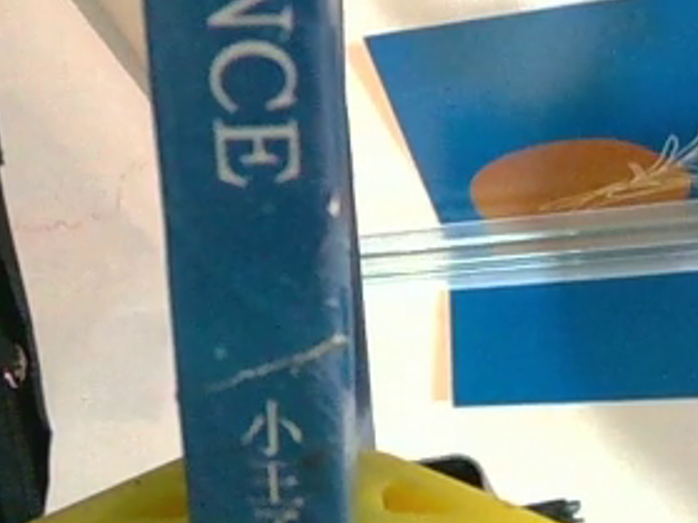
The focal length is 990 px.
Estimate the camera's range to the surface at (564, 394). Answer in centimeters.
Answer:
77.2
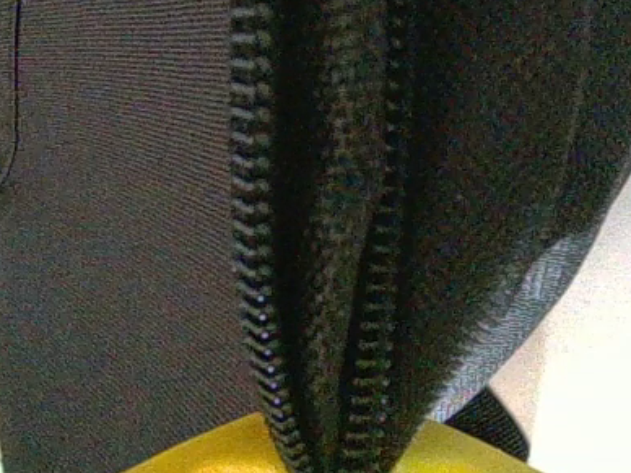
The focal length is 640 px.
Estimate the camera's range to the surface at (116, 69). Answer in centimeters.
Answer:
17.7
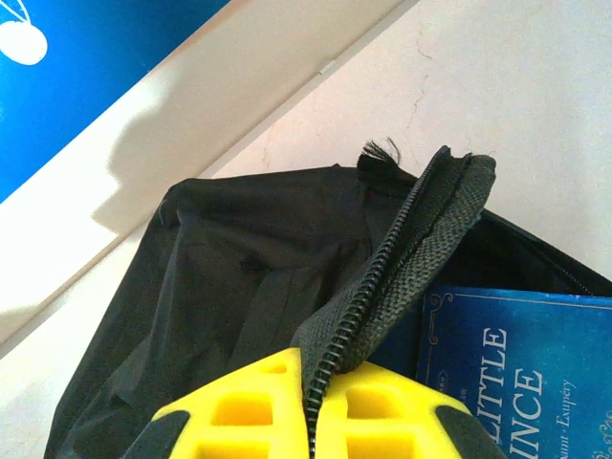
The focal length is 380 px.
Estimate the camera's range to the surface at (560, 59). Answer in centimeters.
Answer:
35.6
